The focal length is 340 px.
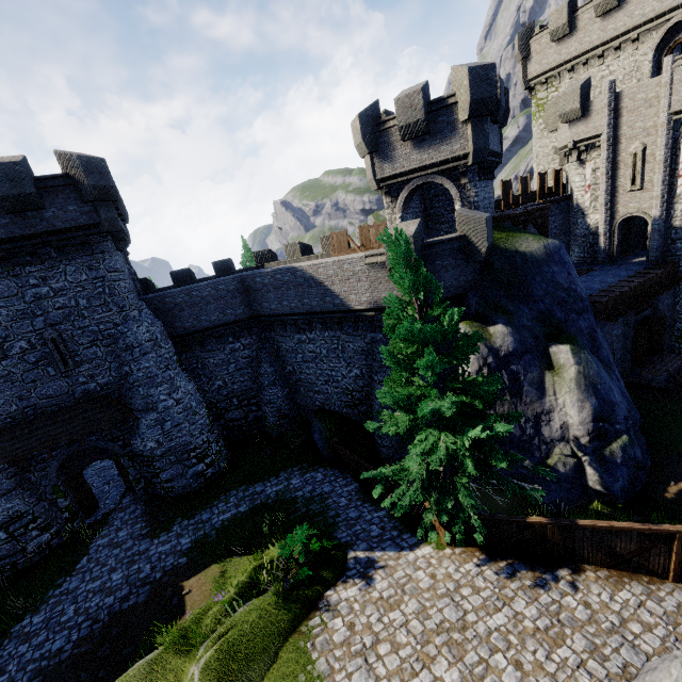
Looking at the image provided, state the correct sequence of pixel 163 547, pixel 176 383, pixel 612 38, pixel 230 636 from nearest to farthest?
pixel 230 636, pixel 163 547, pixel 176 383, pixel 612 38

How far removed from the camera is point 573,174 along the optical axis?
24.9 m

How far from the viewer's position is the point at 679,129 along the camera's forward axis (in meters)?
19.3

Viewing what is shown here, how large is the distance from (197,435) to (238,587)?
1049 cm

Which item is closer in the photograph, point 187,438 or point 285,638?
point 285,638

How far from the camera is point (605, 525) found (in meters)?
9.57

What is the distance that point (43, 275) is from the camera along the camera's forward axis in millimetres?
15445

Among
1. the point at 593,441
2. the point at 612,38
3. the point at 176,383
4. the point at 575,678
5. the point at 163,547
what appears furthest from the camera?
the point at 612,38

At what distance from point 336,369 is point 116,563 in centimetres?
1359

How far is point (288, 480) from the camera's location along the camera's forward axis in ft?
59.5

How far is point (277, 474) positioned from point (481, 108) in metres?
20.3

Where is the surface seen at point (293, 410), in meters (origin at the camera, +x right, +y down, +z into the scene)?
(-3.11, 4.58, 22.36)

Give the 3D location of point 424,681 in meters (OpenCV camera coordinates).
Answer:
(1.87, 7.59, 7.61)

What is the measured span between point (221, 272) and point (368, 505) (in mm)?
17870

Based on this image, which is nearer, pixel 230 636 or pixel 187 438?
pixel 230 636

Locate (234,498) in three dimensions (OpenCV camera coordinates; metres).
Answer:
(-5.50, 8.15, 17.69)

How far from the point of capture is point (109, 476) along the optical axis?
22.0 metres

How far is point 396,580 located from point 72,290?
18149mm

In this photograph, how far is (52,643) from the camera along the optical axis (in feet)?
40.5

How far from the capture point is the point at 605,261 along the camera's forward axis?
950 inches

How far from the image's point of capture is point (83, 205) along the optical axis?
50.1 feet

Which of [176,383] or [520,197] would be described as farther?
[520,197]

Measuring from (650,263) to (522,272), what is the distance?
43.3 feet
